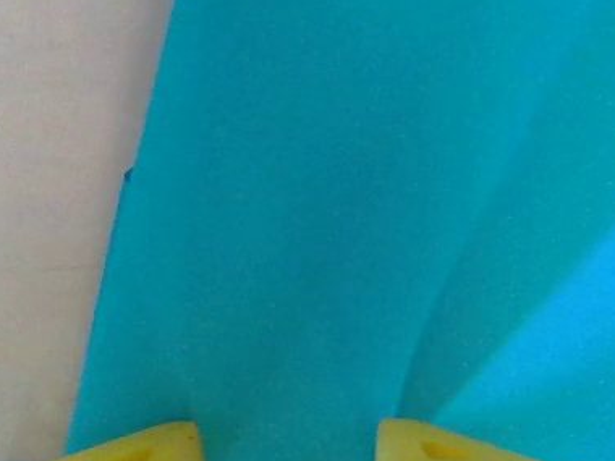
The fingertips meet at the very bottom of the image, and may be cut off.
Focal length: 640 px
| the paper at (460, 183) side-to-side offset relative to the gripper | 0.9 inches to the right |
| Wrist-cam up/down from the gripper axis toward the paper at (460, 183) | up |
